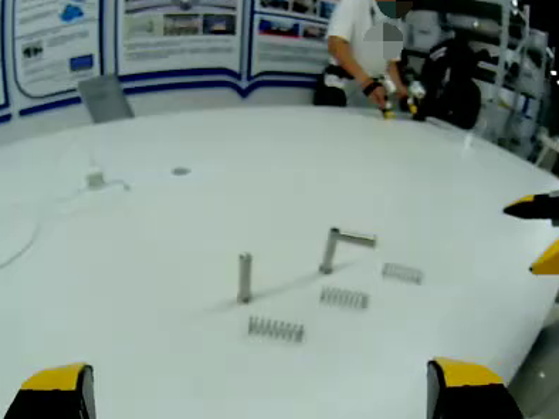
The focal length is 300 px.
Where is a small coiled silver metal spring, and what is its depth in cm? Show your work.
Location: (274, 330)
Edges: (248, 324), (302, 334)
Size in pixels = √((302 − 248)² + (334 − 324)²) = 55 px
Physical size ≈ 5.3 cm
Depth = focal length × physical size / size in pixels = 300 × 5.3 / 55 = 28.9 cm
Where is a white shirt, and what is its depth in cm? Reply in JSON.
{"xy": [376, 36], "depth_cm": 126.1}
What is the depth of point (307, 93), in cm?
251.1
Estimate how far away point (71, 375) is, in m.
0.083
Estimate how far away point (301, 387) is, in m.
0.224
